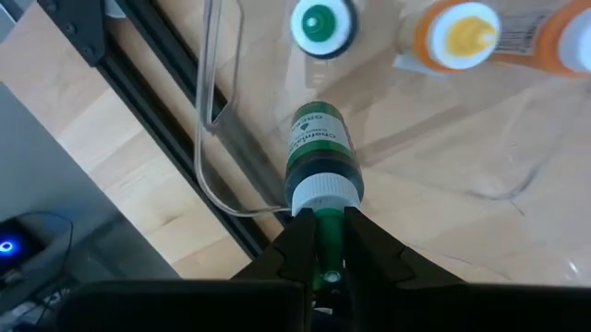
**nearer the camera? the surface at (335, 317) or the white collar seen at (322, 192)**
white collar seen at (322, 192)

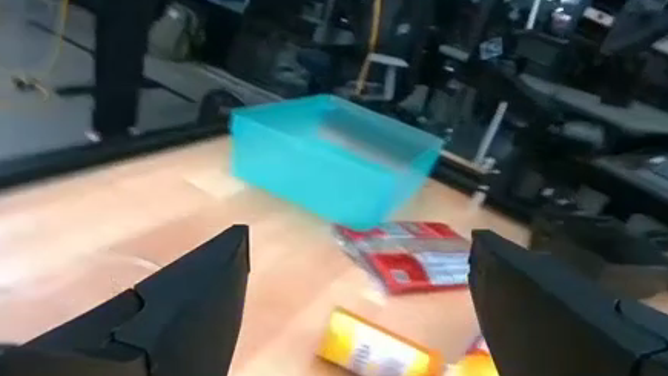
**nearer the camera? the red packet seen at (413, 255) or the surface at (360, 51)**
red packet seen at (413, 255)

